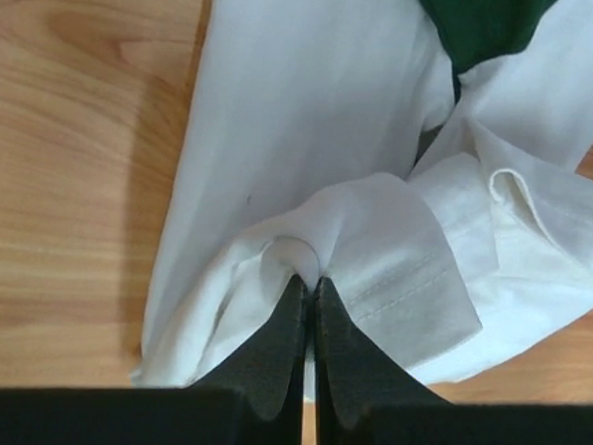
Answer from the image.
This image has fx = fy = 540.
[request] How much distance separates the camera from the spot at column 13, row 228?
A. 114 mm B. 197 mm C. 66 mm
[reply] B
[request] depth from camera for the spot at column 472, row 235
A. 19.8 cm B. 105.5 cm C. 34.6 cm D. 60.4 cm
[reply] A
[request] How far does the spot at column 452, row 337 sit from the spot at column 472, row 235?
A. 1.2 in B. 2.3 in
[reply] B
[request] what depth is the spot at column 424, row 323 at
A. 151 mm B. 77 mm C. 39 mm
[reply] A
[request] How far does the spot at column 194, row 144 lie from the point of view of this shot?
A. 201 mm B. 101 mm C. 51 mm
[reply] A
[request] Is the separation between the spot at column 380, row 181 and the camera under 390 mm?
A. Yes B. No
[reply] A
